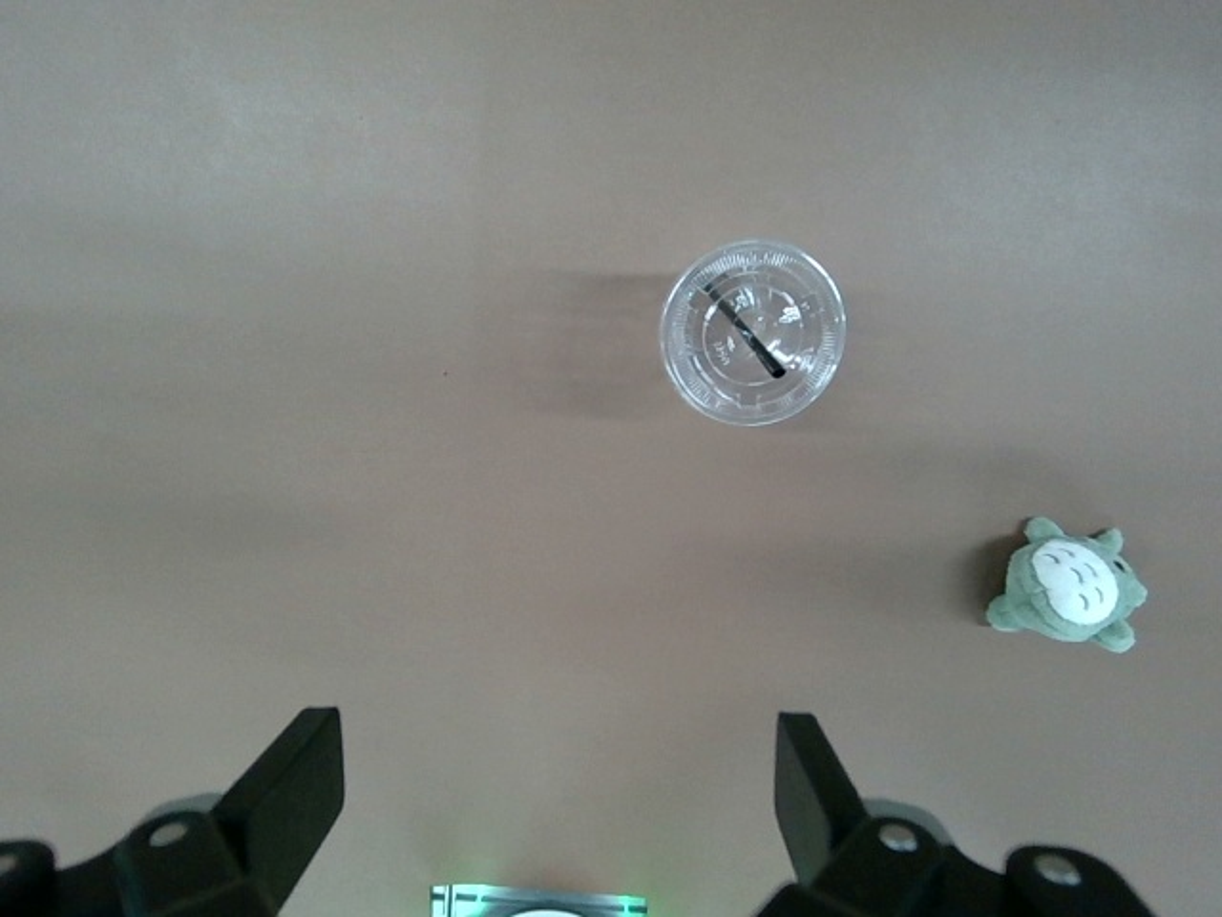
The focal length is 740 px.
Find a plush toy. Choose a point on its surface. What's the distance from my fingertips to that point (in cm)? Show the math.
Where the fingertips would meet: at (567, 730), depth ≈ 16.4 cm
Plush toy: at (1072, 587), depth ≈ 52.3 cm
Ahead = object depth - fingertip depth = 52.3 - 16.4 = 35.9 cm
Right of the fingertips ≈ 33.6 cm
Down from the fingertips ≈ 3.0 cm
Total distance = √(ahead² + right² + down²) = √(35.9² + 33.6² + 3.0²) = 49.3 cm
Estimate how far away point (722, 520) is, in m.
0.573
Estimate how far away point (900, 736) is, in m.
0.627
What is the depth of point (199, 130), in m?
0.494
